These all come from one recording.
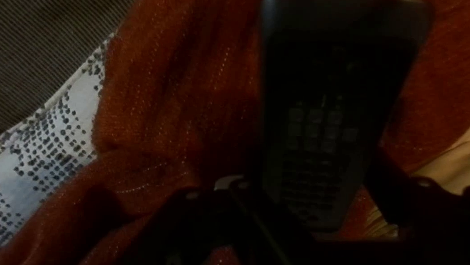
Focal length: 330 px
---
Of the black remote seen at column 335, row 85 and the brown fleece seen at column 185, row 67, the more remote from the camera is the brown fleece.
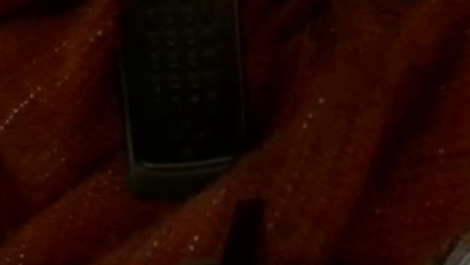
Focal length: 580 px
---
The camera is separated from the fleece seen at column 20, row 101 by 234 mm.
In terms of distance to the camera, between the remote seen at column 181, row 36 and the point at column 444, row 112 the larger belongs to the remote seen at column 181, row 36.
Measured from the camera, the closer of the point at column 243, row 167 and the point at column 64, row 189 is the point at column 243, row 167.
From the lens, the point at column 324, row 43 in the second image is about 241 mm away.
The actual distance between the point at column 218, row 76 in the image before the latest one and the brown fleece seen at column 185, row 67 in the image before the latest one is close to 25 mm.
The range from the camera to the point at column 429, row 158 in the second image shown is 182 mm.
